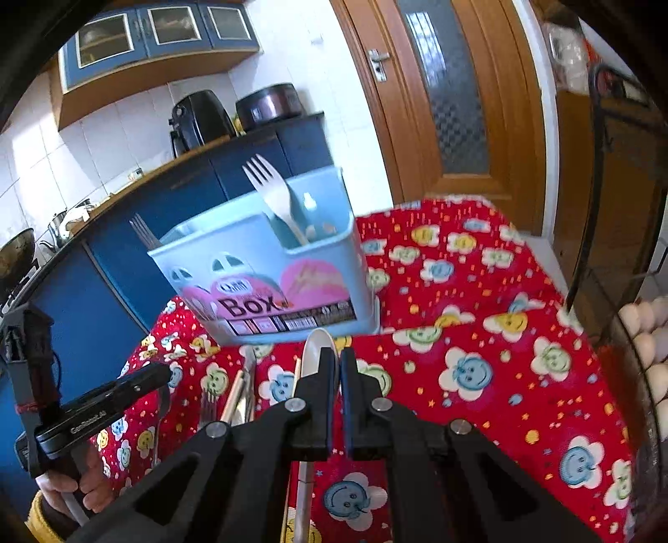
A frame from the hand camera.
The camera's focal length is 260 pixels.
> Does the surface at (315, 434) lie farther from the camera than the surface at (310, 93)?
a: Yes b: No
b: No
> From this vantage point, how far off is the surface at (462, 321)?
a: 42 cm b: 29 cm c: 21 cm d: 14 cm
c: 21 cm
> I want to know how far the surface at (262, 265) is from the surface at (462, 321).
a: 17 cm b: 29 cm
a: 17 cm
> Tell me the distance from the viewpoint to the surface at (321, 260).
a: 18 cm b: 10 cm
a: 18 cm
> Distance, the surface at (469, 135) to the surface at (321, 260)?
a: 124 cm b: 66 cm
a: 124 cm
